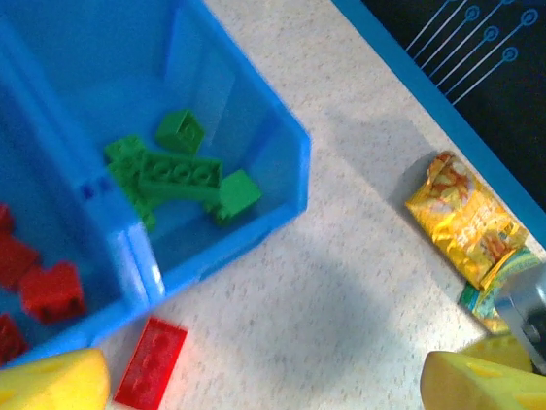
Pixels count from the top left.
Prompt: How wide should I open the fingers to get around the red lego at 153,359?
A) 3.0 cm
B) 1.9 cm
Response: A) 3.0 cm

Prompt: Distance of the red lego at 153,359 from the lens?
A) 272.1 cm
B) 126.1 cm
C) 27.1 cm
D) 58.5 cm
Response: C) 27.1 cm

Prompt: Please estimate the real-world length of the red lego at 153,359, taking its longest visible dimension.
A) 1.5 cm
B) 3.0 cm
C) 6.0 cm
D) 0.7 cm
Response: C) 6.0 cm

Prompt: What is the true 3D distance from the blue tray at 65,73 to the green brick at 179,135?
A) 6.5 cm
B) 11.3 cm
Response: B) 11.3 cm

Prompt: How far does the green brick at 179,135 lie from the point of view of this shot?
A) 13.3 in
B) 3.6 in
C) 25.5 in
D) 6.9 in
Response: A) 13.3 in

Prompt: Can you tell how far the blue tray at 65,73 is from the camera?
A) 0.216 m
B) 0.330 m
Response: B) 0.330 m

